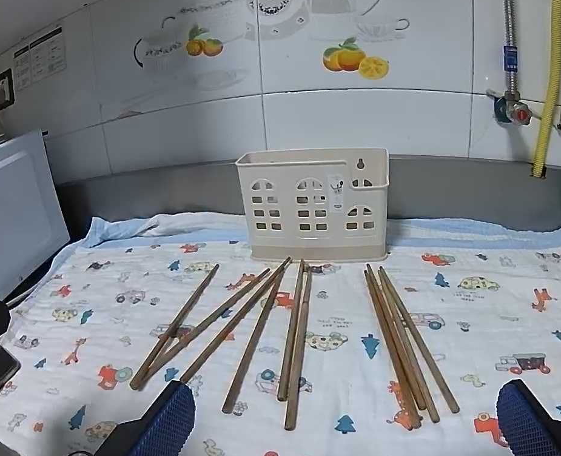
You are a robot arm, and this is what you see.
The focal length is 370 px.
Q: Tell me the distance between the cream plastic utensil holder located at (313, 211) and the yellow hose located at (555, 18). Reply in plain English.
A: The actual distance between the cream plastic utensil holder located at (313, 211) and the yellow hose located at (555, 18) is close to 46.5cm.
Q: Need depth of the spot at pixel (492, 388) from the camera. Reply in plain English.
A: Measured from the camera, the spot at pixel (492, 388) is 26.9cm away.
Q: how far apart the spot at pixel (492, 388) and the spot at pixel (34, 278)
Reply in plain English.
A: Between the spot at pixel (492, 388) and the spot at pixel (34, 278), the distance is 73.9cm.
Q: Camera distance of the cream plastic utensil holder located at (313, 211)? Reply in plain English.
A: The distance between the lens and the cream plastic utensil holder located at (313, 211) is 48.5cm.
